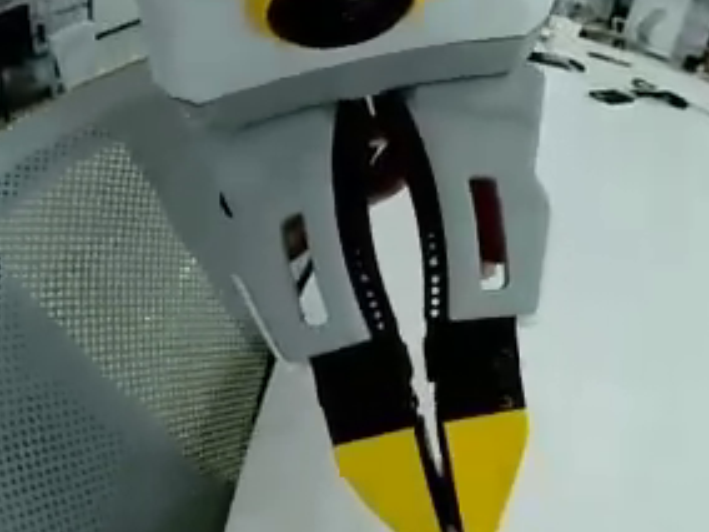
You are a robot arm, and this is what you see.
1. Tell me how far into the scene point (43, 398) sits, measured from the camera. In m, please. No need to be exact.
0.17 m
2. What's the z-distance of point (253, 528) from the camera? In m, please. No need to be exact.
0.19 m
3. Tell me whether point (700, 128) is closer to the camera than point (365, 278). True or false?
false
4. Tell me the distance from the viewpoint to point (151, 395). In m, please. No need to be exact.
0.21 m
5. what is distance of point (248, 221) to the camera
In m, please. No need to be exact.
0.12 m
